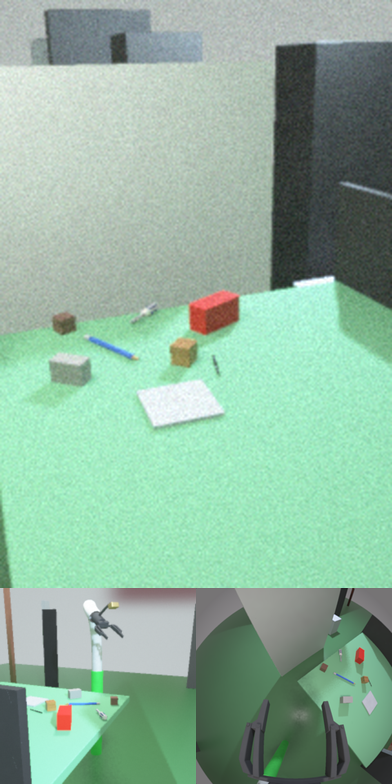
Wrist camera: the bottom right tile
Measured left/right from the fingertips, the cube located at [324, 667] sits 13.8 cm right.
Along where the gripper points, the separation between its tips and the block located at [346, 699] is 12.9 cm.
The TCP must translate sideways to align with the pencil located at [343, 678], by 25.6 cm right.
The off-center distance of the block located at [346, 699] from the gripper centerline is 23.8 cm right.
